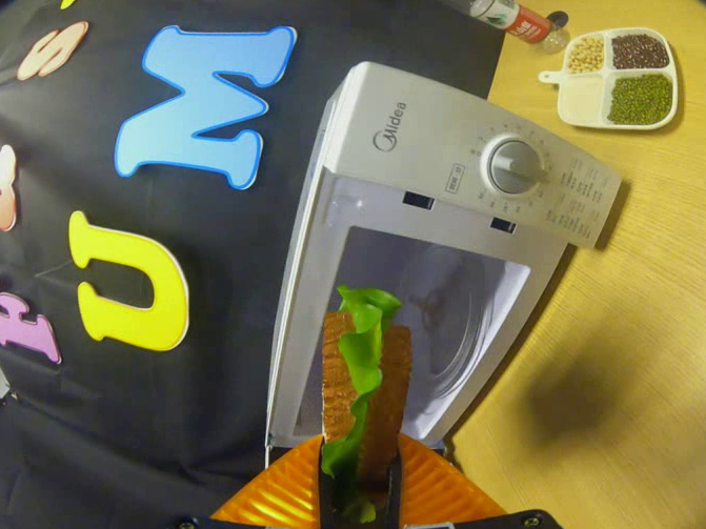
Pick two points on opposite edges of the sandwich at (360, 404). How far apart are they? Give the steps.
Physical size ~ 2.8 cm
Edges: (323, 404), (405, 404)
Size in the image = 405 - 323 = 82 px
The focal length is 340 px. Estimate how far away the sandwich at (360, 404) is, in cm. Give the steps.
Depth = focal length * physical size / size in the image = 340 * 2.8 / 82 = 11.6 cm
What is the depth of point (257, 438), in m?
0.73
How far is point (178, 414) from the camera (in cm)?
68.6
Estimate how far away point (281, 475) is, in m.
0.09
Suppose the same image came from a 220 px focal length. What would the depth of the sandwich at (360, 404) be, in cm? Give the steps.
Depth = focal length * physical size / size in the image = 220 * 2.8 / 82 = 7.5 cm
